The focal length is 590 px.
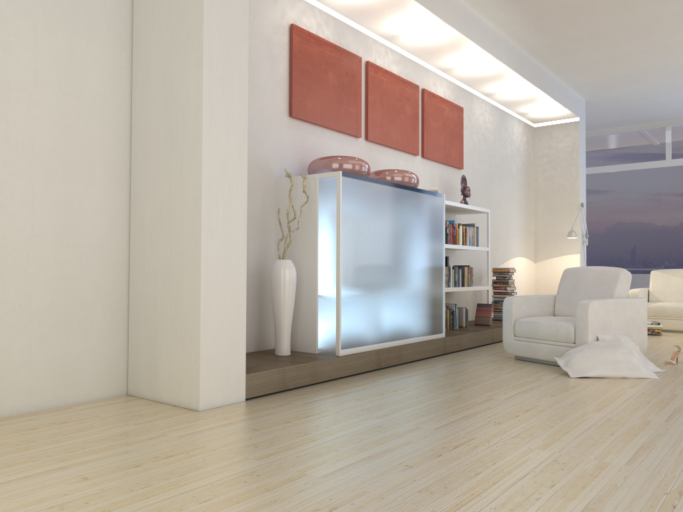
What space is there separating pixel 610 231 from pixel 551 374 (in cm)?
1250

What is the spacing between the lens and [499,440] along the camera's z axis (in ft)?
9.23

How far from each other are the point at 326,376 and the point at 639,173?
47.4ft

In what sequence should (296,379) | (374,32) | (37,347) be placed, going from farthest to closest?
(374,32)
(296,379)
(37,347)

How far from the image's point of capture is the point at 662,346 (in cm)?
644

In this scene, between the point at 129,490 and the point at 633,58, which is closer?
the point at 129,490

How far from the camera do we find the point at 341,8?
548cm

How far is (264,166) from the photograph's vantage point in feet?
15.7

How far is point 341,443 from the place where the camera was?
9.05ft

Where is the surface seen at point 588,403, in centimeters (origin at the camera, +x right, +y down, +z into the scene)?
(152, 90, 363)

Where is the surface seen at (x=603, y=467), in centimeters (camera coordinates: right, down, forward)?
(107, 87, 243)

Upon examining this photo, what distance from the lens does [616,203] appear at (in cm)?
1577

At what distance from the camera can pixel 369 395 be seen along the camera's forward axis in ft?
12.5

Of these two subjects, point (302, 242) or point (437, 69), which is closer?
point (302, 242)

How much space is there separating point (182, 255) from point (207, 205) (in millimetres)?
338

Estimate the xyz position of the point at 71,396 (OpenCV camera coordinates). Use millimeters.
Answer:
(-1604, 832, 3507)

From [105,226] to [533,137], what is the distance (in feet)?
25.5

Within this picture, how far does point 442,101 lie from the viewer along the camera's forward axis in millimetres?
7122

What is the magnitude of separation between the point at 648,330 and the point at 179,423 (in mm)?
6554

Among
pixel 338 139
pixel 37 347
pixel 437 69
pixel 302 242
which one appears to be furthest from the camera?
pixel 437 69

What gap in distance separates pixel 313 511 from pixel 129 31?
3.24m

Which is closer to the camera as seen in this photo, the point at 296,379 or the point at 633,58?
the point at 296,379

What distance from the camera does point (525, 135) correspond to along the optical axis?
9.38 meters
